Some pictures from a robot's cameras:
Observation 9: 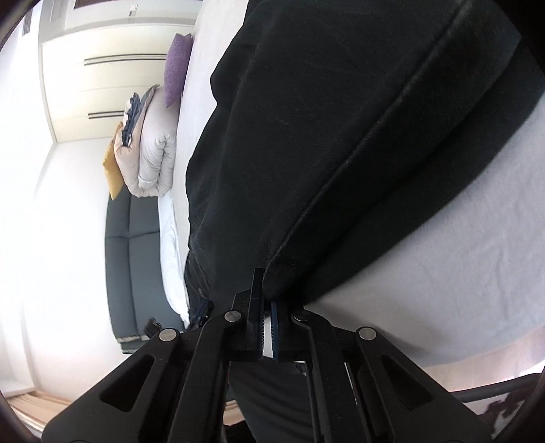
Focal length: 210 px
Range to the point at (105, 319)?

about 47 in

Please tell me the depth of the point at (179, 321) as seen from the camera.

about 48 in

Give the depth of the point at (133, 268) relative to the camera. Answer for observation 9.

about 53 in

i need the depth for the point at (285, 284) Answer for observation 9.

about 4 in

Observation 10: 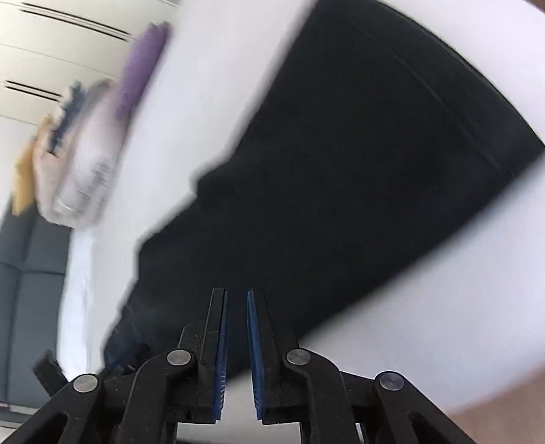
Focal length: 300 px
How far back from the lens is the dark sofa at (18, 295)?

about 46 in

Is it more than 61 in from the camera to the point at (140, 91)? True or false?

false

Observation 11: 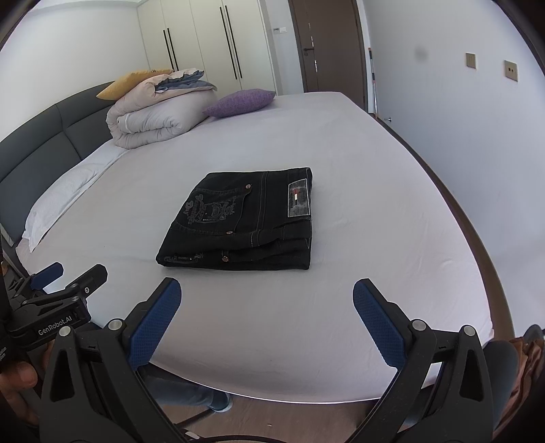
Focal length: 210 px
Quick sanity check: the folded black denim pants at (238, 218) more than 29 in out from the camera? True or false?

false

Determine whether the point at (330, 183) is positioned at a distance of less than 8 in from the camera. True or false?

false

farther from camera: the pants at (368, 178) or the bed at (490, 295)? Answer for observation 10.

the pants

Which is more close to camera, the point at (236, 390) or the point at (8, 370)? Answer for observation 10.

the point at (236, 390)

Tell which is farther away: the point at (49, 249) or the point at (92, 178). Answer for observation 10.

the point at (49, 249)

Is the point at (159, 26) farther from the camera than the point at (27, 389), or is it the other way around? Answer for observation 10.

the point at (27, 389)

